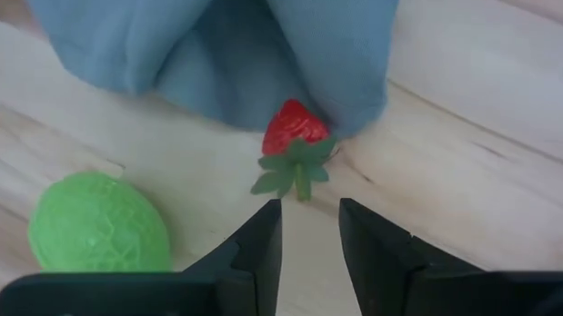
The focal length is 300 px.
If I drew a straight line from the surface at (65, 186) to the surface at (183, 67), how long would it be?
~7.5 cm
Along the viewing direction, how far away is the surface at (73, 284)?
It's roughly 3.5 cm from the lens.
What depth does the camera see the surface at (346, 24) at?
The camera is 11.1 cm from the surface at (346, 24).
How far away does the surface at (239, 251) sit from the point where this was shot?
Roughly 6.6 cm from the viewpoint.
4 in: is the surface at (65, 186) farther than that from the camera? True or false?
true
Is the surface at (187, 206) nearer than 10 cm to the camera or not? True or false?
false
